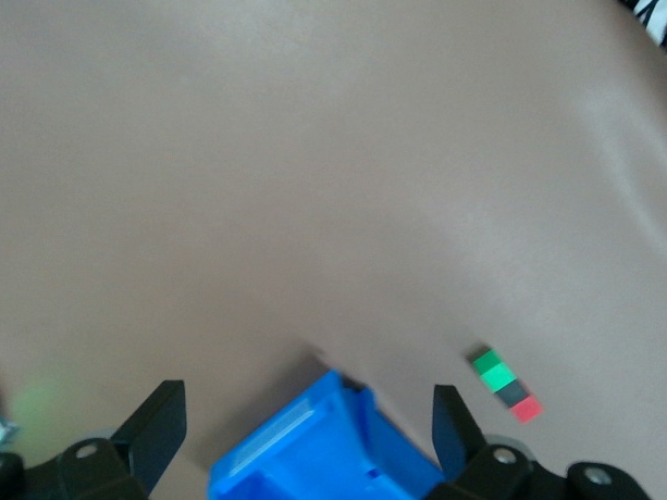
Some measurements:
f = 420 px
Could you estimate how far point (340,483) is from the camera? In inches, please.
about 24.8 in
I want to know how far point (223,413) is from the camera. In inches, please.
about 23.3 in
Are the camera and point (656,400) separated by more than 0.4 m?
yes
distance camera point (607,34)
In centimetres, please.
about 44.6 cm
